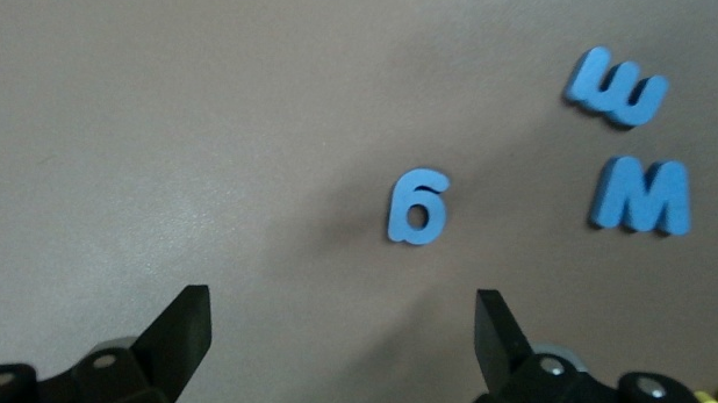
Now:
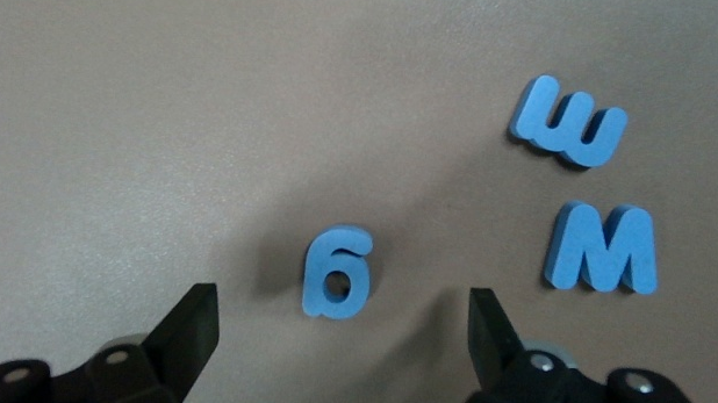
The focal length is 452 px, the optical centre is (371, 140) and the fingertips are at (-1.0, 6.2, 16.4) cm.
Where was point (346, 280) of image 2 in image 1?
[425, 212]
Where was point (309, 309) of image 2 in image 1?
[394, 235]
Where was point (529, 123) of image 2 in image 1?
[582, 87]
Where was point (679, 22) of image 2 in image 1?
[714, 7]
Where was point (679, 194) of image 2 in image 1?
[711, 152]
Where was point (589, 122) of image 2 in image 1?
[635, 87]
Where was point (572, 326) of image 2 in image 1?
[613, 262]
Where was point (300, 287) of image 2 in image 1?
[385, 217]
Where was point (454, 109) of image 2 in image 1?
[518, 75]
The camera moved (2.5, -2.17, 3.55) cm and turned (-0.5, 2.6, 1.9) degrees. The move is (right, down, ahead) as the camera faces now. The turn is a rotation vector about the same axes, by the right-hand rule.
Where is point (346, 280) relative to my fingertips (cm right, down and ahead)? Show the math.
In image 1: (425, 212)
Lens distortion: small
Corrected for the turn = (425, 212) rotated by (0.5, -2.6, -1.9) degrees = (407, 206)
Disparity in y = 206 - 280 = -74 px
Pixels from centre = 206 - 140 = 66 px
Depth = (focal length * move down - pixels from centre * move ahead) / disparity = (452 * (-2.17) - 66 * 3.55) / (-74) = (-980.84 - 234.3) / (-74) = -1215.14 / (-74) = 16.4 cm
Right of the camera = (x - centre x) * depth / focal length = (346 - 371) * 16.4 / 452 = -0.9 cm
Down from the camera = (y - centre y) * depth / focal length = (280 - 140) * 16.4 / 452 = 5.1 cm
From the fingertips = (right, down, depth) - fingertips = (-0.9, 5.1, 16.4) - (-1.0, 6.2, 16.4) = (0.1, -1.1, 0.0) cm
If I closed now, would that point be between the fingertips? maybe
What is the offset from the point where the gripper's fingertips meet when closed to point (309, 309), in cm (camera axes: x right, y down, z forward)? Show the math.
In image 1: (394, 235)
Lens distortion: small
Corrected for the turn = (394, 235) rotated by (0.5, -2.6, -1.9) degrees = (377, 230)
Disparity in y = 230 - 309 = -79 px
Pixels from centre = 230 - 140 = 90 px
Depth = (focal length * move down - pixels from centre * move ahead) / disparity = (452 * (-2.17) - 90 * 3.55) / (-79) = (-980.84 - 319.5) / (-79) = -1300.34 / (-79) = 16.5 cm
Right of the camera = (x - centre x) * depth / focal length = (309 - 371) * 16.5 / 452 = -2.3 cm
Down from the camera = (y - centre y) * depth / focal length = (309 - 140) * 16.5 / 452 = 6.2 cm
From the fingertips = (right, down, depth) - fingertips = (-2.3, 6.2, 16.5) - (-1.0, 6.2, 16.4) = (-1.3, 0.0, 0.1) cm
If I closed now, would that point be between the fingertips? yes
